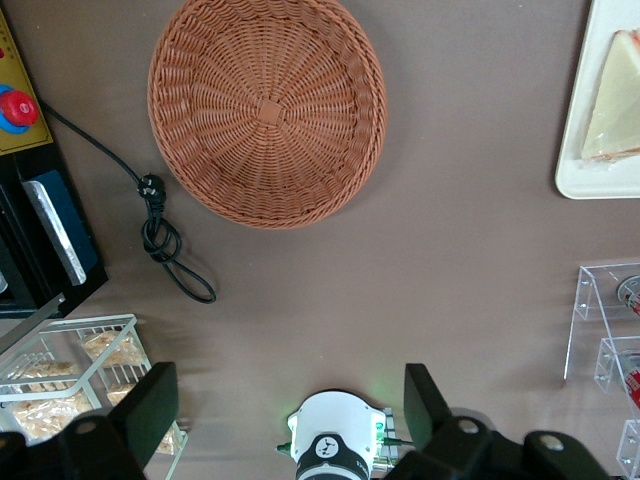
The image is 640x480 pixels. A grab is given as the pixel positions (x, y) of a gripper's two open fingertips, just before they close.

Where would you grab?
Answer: [[135, 222], [177, 219]]

